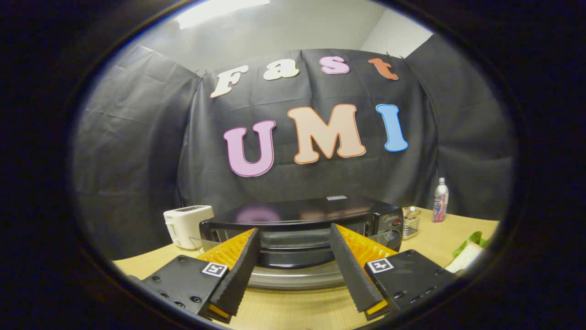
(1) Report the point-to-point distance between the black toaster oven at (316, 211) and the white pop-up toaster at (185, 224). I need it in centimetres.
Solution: 44.9 centimeters.
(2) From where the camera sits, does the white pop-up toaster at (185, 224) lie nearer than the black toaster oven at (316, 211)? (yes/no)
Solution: No.
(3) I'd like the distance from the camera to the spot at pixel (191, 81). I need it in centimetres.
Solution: 76.4 centimeters.
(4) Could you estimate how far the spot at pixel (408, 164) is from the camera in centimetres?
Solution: 65.6 centimeters.
